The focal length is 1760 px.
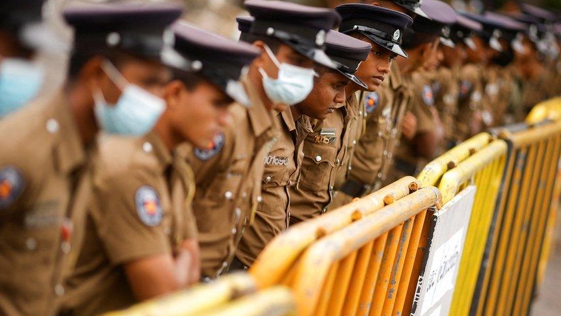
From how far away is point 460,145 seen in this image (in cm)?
1023

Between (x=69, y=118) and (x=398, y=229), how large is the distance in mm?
2339

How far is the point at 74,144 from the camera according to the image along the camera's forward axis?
526 centimetres

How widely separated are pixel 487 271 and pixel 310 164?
6.03ft

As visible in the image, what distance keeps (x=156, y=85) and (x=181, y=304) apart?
4.65ft

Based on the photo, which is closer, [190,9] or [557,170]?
[557,170]

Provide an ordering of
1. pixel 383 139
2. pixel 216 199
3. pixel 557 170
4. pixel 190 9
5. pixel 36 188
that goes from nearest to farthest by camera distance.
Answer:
pixel 36 188 → pixel 216 199 → pixel 383 139 → pixel 557 170 → pixel 190 9

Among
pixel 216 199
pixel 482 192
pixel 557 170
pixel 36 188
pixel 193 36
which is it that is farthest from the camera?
pixel 557 170

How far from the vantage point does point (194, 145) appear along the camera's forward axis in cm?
617

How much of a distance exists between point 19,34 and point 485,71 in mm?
14471

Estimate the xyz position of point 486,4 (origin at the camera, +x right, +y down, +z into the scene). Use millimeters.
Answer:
(4149, -3082, 35363)

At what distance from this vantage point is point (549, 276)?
20191mm

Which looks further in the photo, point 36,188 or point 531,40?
point 531,40

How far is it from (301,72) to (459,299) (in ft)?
9.75

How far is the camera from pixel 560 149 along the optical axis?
14.5m

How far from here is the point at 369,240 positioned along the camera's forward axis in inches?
251

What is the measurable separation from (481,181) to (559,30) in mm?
20948

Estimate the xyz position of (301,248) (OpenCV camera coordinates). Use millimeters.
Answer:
(69, 289, 5628)

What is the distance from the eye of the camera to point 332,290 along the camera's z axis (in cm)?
622

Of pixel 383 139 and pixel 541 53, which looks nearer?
pixel 383 139

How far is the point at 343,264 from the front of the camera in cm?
617

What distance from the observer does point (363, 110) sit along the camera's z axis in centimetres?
1156

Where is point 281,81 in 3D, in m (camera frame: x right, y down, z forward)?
(0.00, -0.33, 7.56)
